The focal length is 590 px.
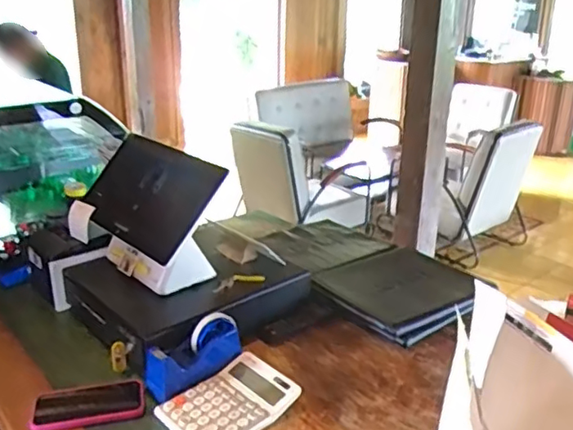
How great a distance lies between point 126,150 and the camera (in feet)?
3.76

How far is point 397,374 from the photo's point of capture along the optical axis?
1.00 meters

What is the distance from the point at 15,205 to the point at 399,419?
53.29 inches

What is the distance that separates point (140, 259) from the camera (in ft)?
3.66

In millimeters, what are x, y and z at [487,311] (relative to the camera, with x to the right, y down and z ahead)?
(244, 117, 720)

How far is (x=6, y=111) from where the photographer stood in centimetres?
175.3

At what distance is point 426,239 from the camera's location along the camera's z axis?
2312 mm

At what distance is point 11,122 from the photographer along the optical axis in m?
1.82

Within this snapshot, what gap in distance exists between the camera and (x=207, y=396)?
91.5cm

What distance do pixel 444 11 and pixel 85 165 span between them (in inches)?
53.57

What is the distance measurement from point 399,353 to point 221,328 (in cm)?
33.0

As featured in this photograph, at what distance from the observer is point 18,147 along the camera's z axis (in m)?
2.01

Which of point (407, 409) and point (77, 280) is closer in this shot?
point (407, 409)

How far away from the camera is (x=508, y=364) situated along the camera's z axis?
688 millimetres

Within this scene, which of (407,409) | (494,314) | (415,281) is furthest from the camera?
(415,281)

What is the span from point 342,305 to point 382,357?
129 mm

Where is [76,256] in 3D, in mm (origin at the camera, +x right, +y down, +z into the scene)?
(-430, 85, 1199)

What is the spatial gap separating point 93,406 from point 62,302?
35.6 centimetres

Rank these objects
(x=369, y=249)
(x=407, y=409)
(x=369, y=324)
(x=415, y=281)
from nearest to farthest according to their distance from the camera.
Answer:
(x=407, y=409)
(x=369, y=324)
(x=415, y=281)
(x=369, y=249)

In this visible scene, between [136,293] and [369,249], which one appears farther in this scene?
[369,249]

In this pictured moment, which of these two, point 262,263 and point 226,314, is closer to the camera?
point 226,314

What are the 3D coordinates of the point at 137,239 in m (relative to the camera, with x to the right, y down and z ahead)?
(-0.267, 0.045, 1.051)

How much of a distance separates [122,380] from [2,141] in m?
1.20
